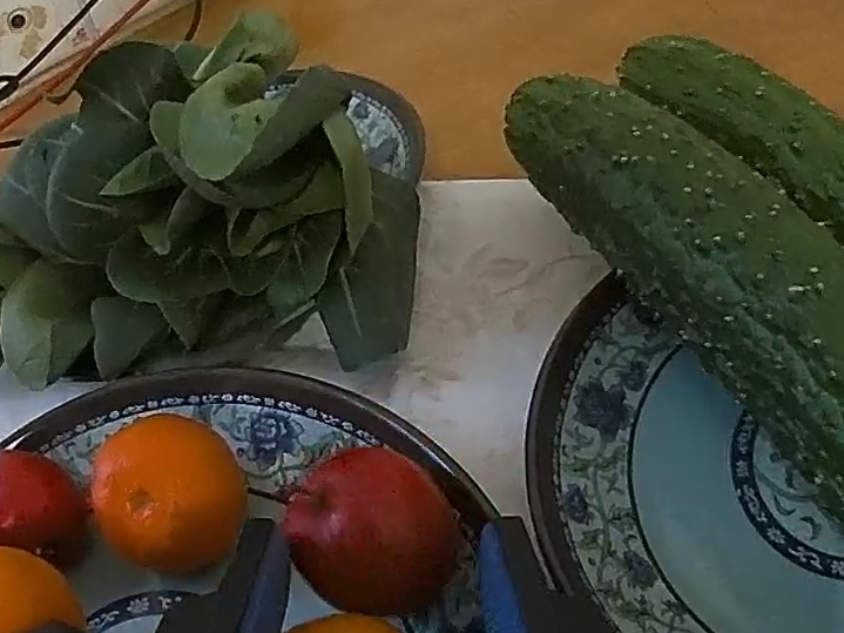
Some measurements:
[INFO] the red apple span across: 32 mm
